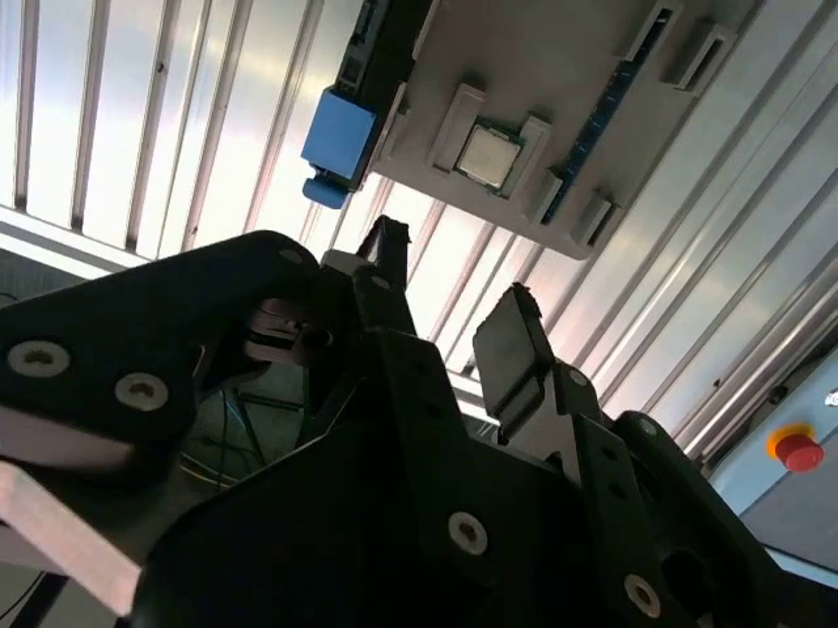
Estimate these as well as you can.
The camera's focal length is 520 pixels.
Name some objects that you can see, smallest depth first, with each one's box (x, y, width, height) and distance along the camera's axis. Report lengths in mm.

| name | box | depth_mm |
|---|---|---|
| blue plastic block | [302, 90, 74, 89] | 190 |
| blue plastic block | [302, 175, 46, 34] | 198 |
| red emergency stop button | [775, 433, 50, 39] | 392 |

